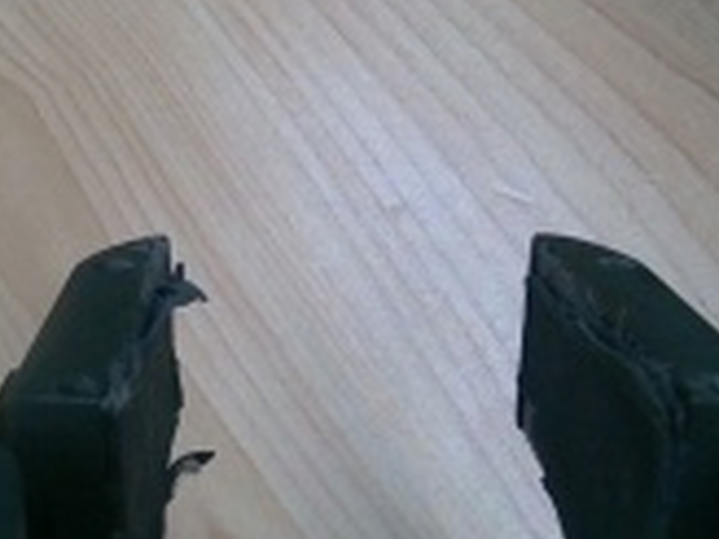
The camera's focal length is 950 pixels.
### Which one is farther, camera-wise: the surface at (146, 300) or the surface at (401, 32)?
The surface at (401, 32)

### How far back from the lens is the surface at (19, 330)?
Approx. 181 millimeters

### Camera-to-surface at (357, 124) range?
Approx. 196 millimeters

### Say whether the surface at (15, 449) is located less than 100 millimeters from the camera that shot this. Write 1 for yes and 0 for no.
1

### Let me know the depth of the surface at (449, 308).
Approx. 176 millimeters

